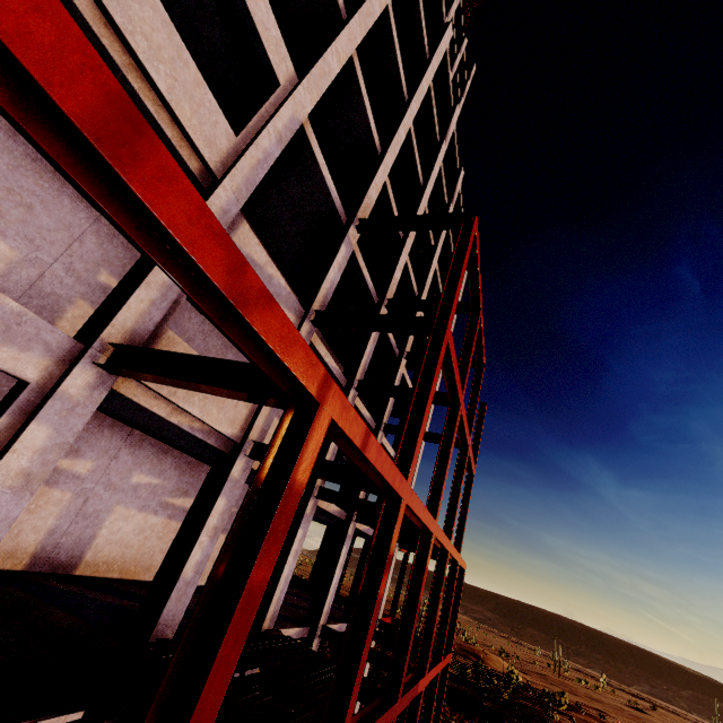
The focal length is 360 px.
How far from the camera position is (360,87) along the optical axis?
12023 mm

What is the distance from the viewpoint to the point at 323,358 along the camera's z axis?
11.8 m

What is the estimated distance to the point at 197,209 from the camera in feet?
6.97

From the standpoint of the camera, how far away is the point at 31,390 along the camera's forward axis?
479 cm

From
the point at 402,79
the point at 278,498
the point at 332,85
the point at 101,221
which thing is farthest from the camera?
the point at 402,79

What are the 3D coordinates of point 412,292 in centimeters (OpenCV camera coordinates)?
(282, -381, 1984)

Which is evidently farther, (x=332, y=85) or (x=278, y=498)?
(x=332, y=85)

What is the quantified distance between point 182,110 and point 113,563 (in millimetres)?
11432

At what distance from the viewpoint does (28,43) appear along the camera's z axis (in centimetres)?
138

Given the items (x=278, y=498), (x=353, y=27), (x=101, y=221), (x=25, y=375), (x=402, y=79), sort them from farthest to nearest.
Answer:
1. (x=402, y=79)
2. (x=353, y=27)
3. (x=101, y=221)
4. (x=25, y=375)
5. (x=278, y=498)

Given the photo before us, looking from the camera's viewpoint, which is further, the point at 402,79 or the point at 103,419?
the point at 402,79

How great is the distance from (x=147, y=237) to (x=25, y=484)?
4.60 meters

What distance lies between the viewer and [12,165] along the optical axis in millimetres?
7352

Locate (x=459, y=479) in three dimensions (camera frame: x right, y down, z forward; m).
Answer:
(3.92, 4.73, 14.49)

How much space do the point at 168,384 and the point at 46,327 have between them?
5.92 ft

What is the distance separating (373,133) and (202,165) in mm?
8495

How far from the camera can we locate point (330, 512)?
13.5 meters

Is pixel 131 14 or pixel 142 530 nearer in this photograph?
pixel 131 14

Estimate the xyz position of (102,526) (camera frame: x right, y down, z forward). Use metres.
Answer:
(-7.00, 4.47, 9.77)

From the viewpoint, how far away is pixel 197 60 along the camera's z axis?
898 centimetres

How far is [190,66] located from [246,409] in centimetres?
668

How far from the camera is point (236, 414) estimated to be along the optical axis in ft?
27.1

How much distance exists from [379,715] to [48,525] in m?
8.66
